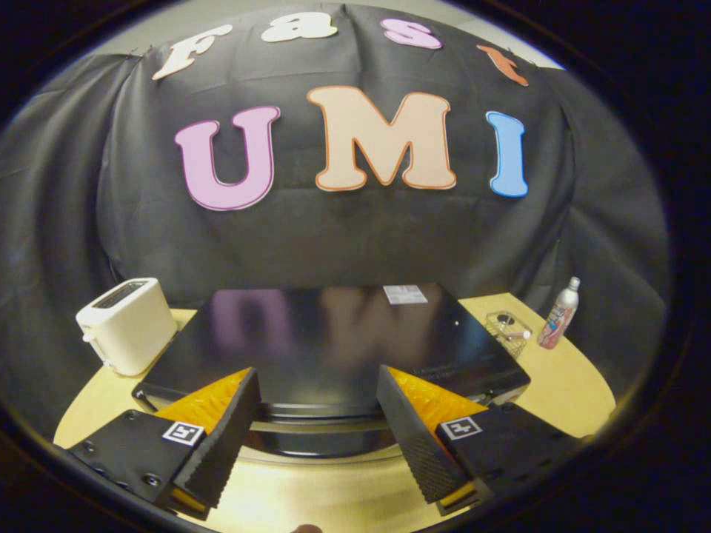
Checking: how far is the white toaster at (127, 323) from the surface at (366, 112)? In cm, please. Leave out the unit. 67.7
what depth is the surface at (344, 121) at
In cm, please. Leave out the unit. 44.8
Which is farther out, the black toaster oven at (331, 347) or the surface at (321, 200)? surface at (321, 200)
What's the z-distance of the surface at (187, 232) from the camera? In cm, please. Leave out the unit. 52.1
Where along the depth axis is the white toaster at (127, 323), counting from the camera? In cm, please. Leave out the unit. 25.6
